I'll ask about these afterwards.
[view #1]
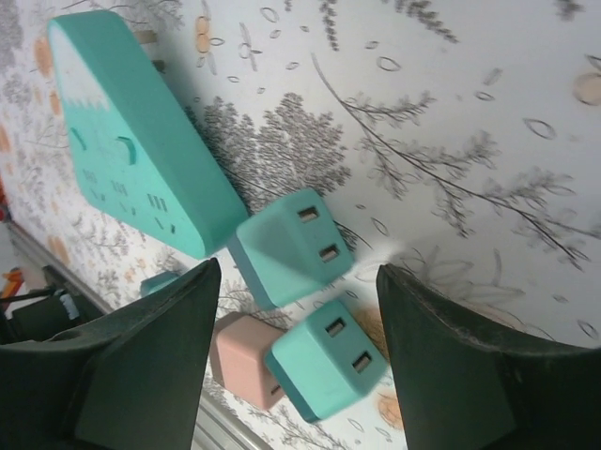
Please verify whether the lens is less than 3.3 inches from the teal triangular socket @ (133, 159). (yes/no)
No.
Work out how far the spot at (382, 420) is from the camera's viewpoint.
6.9 inches.
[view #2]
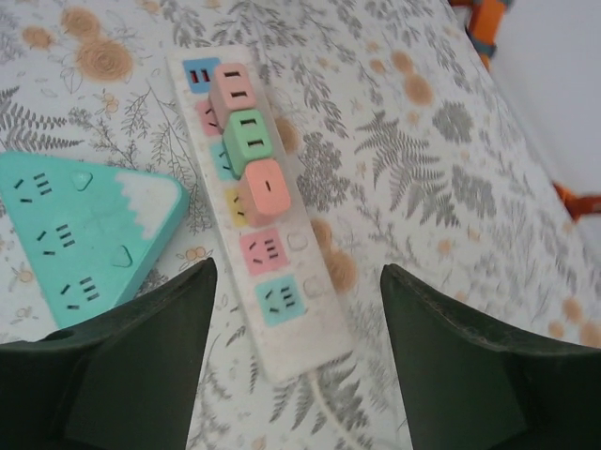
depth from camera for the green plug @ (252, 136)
11.0 inches.
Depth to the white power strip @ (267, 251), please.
12.1 inches.
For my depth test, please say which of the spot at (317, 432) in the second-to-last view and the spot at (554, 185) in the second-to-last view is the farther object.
The spot at (317, 432) in the second-to-last view.
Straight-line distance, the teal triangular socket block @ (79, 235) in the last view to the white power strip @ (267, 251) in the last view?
5.5 inches.
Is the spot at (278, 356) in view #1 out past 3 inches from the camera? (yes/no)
Yes.
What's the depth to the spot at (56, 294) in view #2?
9.9 inches.
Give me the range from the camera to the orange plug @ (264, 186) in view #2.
10.8 inches.
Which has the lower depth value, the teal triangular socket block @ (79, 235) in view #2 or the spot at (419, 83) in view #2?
The teal triangular socket block @ (79, 235) in view #2.
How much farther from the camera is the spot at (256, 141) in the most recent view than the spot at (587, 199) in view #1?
7.1 inches.
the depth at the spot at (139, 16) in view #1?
8.3 inches.
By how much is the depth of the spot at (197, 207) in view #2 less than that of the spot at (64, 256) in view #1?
5.6 inches.
